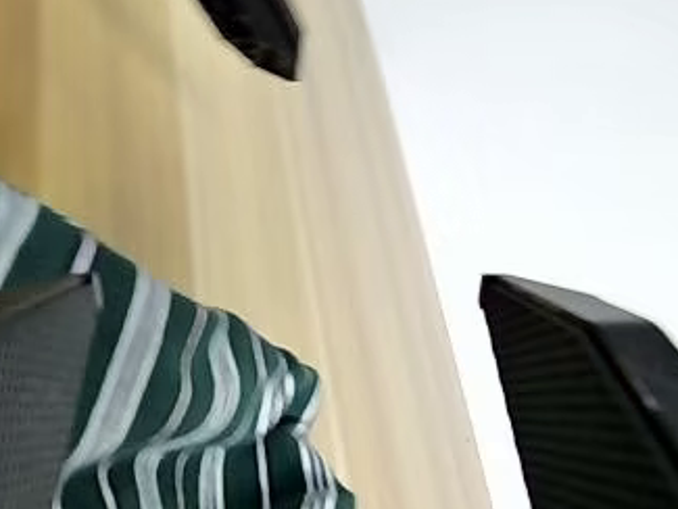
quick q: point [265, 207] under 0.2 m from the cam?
No

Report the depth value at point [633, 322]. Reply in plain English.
Point [633, 322] is at a depth of 0.081 m.

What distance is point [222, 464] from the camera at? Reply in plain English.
Looking through the camera, point [222, 464] is about 0.241 m away.

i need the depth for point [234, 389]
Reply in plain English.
Point [234, 389] appears at a camera distance of 0.249 m.

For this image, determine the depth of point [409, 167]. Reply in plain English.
Point [409, 167] appears at a camera distance of 0.704 m.

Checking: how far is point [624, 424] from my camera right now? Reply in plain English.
The distance between the lens and point [624, 424] is 0.071 m.

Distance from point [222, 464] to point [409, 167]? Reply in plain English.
As the crow flies, point [409, 167] to point [222, 464] is 0.508 m.

